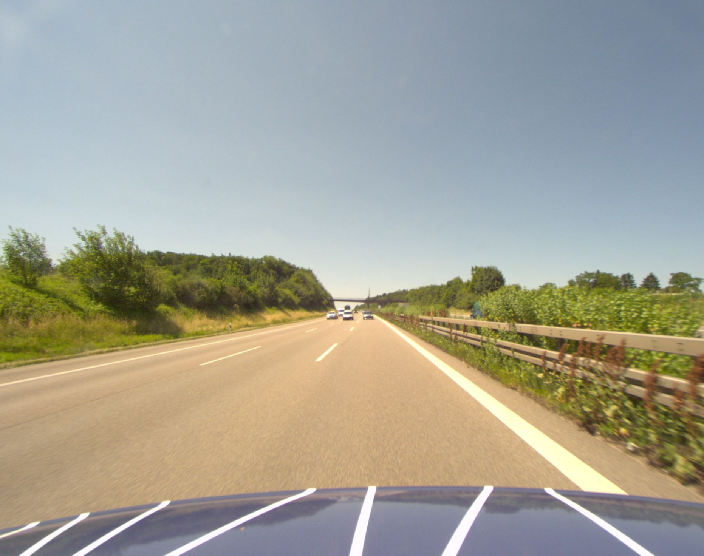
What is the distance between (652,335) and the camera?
6.01m

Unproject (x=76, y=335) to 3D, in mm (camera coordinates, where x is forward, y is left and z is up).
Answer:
(20189, 15484, -3359)

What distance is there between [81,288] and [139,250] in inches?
200

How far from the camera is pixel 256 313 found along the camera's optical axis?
5427 cm

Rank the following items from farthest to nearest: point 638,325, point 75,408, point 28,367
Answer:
1. point 28,367
2. point 75,408
3. point 638,325

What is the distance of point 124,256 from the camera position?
1061 inches

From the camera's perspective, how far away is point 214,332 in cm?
3268

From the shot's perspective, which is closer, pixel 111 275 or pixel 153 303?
pixel 111 275

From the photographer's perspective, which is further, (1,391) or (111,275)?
(111,275)

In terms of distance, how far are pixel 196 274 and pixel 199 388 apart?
34301 millimetres

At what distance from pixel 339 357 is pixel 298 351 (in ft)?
10.2

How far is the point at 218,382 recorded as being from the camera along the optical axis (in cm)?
862

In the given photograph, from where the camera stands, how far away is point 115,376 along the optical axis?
34.3ft

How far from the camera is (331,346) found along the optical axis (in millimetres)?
16611

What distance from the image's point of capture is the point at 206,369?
35.6 ft

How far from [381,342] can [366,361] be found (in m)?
7.33

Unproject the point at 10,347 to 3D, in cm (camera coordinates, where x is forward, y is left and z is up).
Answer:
(1648, 1552, -328)

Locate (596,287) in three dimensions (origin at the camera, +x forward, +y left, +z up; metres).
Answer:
(41.24, -30.67, -1.24)

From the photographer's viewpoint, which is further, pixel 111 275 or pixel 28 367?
pixel 111 275

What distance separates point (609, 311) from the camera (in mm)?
6352

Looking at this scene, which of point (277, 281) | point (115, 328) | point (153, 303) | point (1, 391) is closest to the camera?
point (1, 391)

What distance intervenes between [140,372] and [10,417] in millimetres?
4657

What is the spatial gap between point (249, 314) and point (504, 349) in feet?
154
